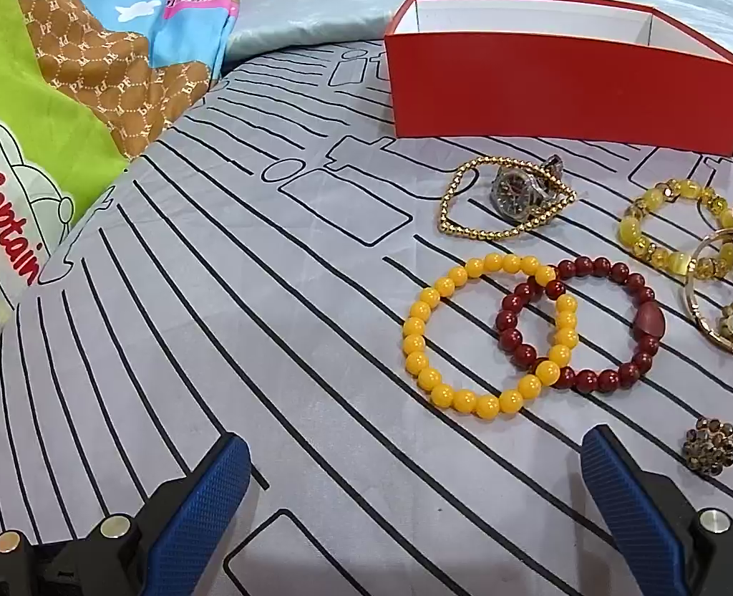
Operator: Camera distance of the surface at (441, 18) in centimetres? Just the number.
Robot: 33.9
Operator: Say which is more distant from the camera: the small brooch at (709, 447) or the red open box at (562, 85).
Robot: red open box
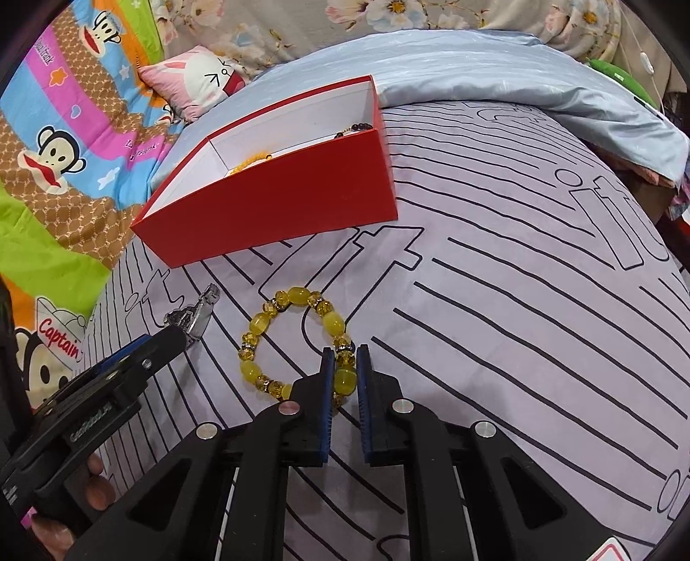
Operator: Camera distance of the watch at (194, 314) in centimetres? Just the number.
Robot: 16.8
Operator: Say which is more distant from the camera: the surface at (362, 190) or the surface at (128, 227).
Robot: surface at (128, 227)
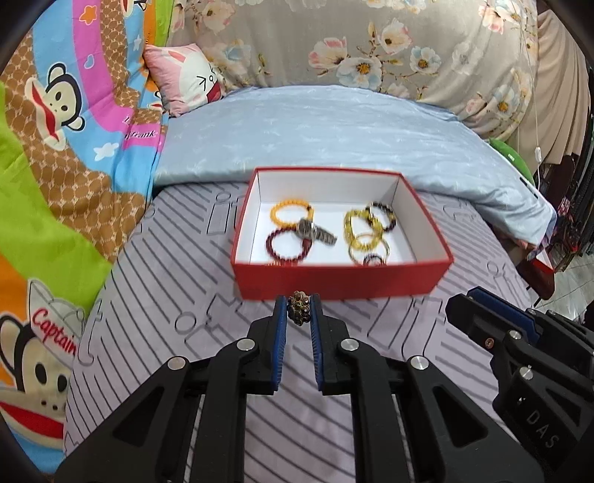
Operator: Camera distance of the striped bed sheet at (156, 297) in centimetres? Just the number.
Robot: 23.3
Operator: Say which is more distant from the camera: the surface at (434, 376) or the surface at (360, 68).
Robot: surface at (360, 68)
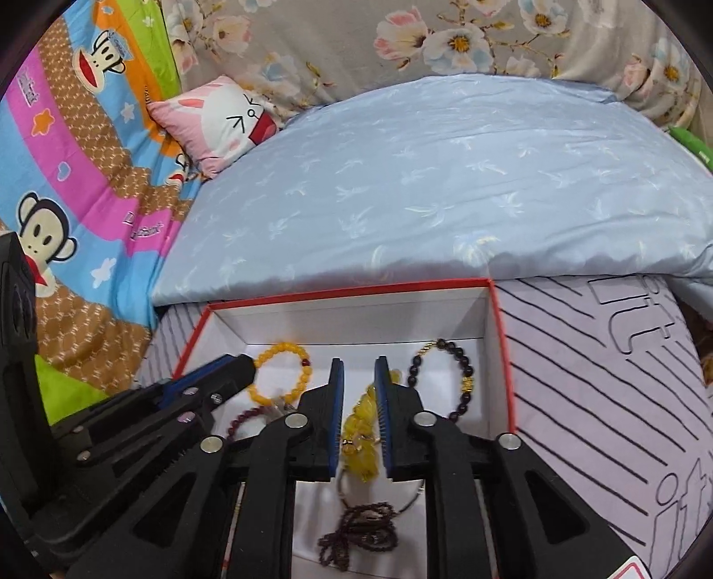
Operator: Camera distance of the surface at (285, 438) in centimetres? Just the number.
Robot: 6.9
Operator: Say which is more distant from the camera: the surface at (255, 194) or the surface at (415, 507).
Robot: surface at (255, 194)
